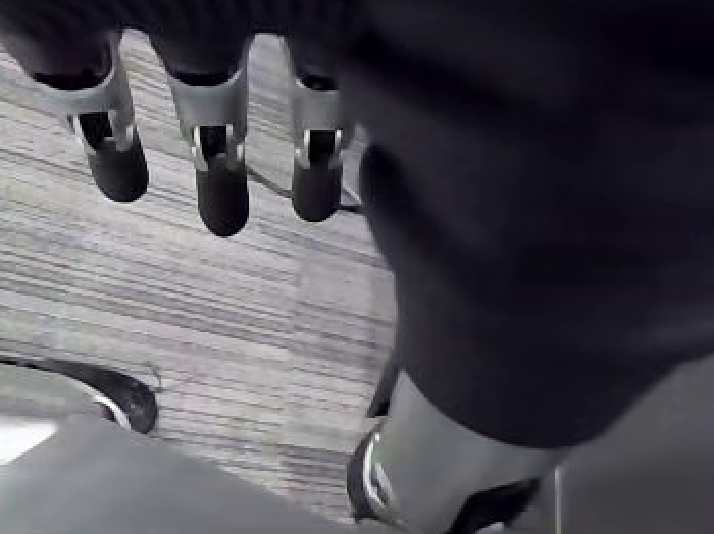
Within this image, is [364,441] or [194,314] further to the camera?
[194,314]

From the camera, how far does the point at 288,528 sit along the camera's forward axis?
3.45 inches

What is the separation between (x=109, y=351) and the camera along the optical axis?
49.7 centimetres

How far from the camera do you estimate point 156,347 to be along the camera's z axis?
516 mm

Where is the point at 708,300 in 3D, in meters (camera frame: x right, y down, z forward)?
(0.030, 0.003, 0.055)

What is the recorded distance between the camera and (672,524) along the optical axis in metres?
0.327

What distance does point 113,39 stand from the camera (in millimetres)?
84

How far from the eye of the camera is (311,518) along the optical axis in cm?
9.5

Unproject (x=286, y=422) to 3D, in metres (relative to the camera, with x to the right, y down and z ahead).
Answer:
(-0.065, 0.146, 0.555)

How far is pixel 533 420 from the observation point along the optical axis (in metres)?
0.071

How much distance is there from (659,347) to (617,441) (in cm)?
34.4

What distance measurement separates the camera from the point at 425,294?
63 millimetres

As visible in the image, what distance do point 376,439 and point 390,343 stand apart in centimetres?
55.2

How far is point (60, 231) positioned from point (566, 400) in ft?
1.724

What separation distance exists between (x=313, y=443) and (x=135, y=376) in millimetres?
177

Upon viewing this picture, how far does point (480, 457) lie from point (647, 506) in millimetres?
317

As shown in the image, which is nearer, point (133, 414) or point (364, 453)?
point (364, 453)

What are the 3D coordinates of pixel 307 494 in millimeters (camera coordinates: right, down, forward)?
(-46, 211, 546)

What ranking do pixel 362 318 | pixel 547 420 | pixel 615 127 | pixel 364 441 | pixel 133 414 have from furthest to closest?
pixel 362 318
pixel 133 414
pixel 364 441
pixel 547 420
pixel 615 127

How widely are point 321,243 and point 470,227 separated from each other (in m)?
0.581

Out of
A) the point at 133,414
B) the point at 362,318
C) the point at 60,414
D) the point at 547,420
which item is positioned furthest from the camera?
the point at 362,318

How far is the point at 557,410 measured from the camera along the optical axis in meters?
0.070

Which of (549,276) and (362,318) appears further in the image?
(362,318)
